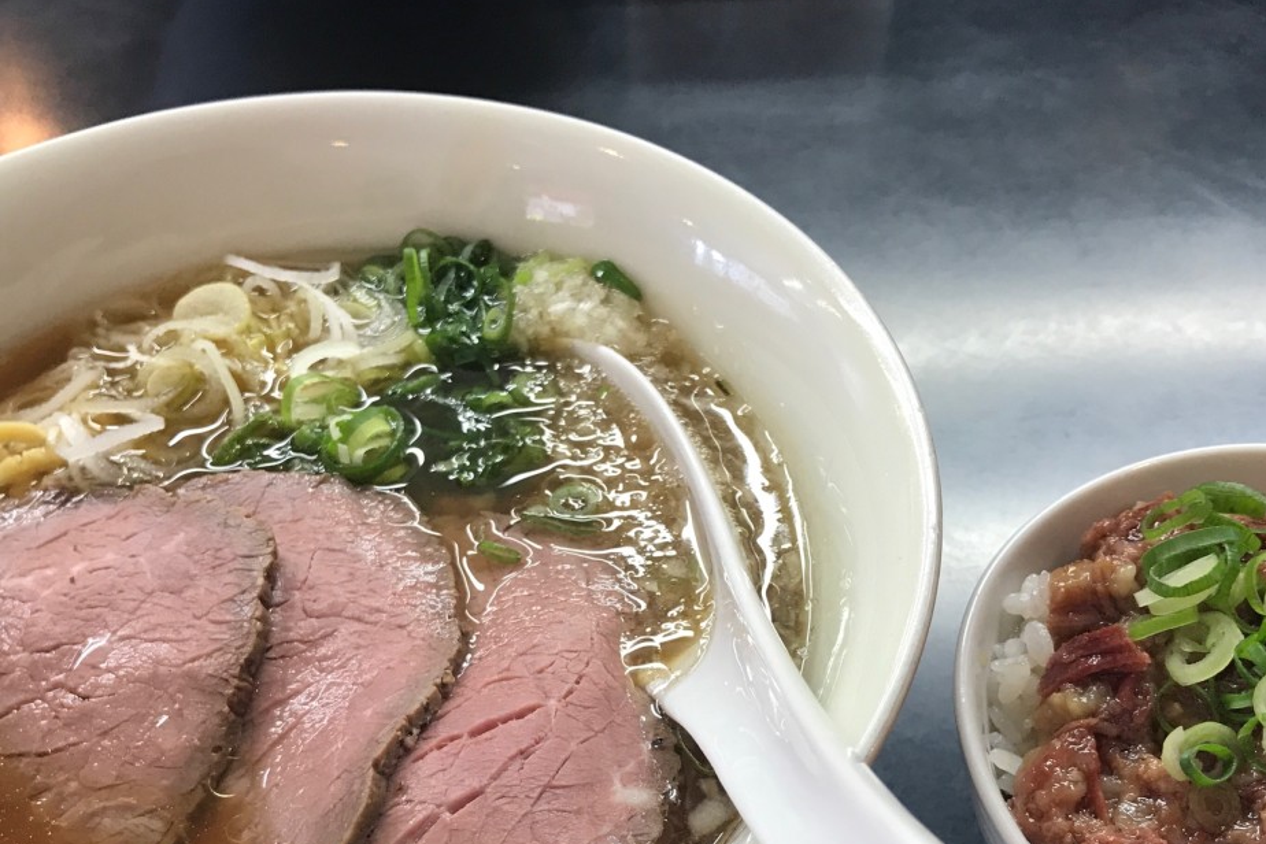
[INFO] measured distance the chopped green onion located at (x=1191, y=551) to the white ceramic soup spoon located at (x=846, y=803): 11.5 centimeters
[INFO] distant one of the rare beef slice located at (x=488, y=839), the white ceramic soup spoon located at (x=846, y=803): The rare beef slice
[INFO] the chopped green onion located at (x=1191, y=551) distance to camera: 33.1 centimeters
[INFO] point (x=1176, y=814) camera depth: 31.5 centimeters
